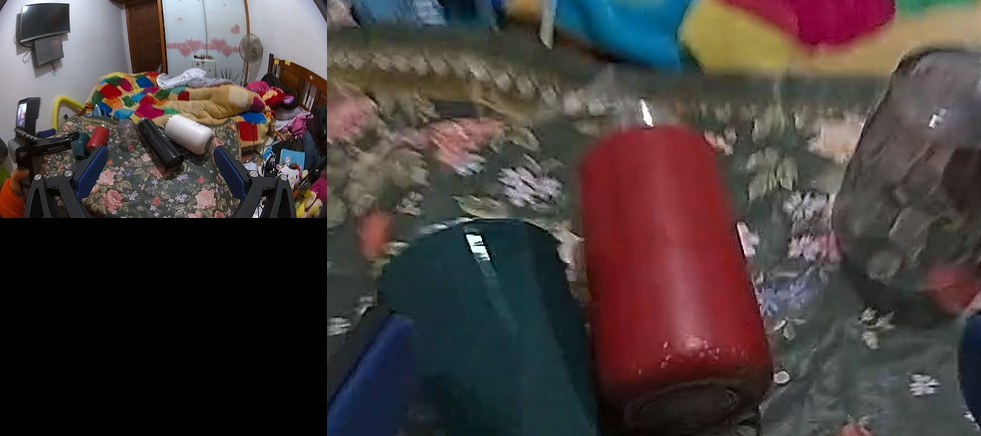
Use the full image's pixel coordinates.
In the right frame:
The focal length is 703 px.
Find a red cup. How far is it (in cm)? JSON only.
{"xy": [672, 272], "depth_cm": 23.0}
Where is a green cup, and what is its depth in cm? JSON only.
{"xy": [507, 369], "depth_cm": 19.9}
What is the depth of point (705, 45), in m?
0.532
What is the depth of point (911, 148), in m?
0.247
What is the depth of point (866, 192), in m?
0.274
